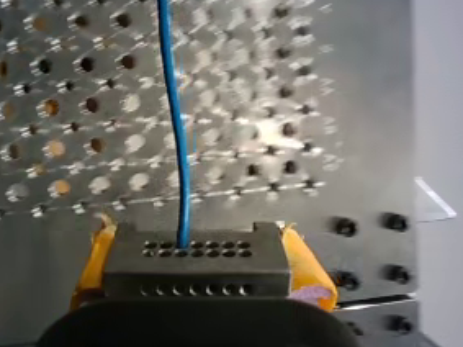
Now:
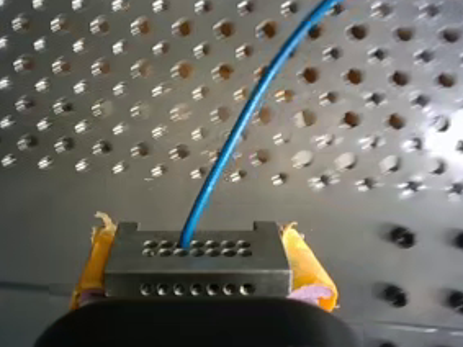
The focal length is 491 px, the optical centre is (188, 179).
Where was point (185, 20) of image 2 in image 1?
out of view
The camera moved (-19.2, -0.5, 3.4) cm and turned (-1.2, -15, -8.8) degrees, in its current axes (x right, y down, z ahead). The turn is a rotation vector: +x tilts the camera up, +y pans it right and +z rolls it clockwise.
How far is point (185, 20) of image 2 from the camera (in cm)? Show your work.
Same point in image 1: out of view, so can't triangulate
Estimated depth ≈ 23.4 cm
